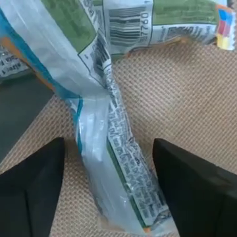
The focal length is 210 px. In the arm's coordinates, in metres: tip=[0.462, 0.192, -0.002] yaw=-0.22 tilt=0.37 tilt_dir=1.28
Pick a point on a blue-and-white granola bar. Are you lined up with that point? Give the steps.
Blue-and-white granola bar: pixel (105, 141)
Where the gripper would land: (109, 152)
Offset right in the picture ~ -0.004 m
Offset up in the picture ~ 0.008 m
Picture right, in the arm's axes = (cos(yaw), sin(yaw)) = (cos(-0.22), sin(-0.22)) = (0.976, -0.218)
Picture up, in the arm's axes = (-sin(yaw), cos(yaw)) = (0.218, 0.976)
Move = offset right * picture right + offset up * picture up = -0.004 * (0.976, -0.218) + 0.008 * (0.218, 0.976) = (-0.002, 0.009) m
New position = tip + move = (0.462, 0.192) + (-0.002, 0.009) = (0.460, 0.201) m
Distance to move = sqrt((-0.002)**2 + 0.009**2) = 0.009 m
Lined up (within 0.02 m)? 0.009 < 0.02, so yes
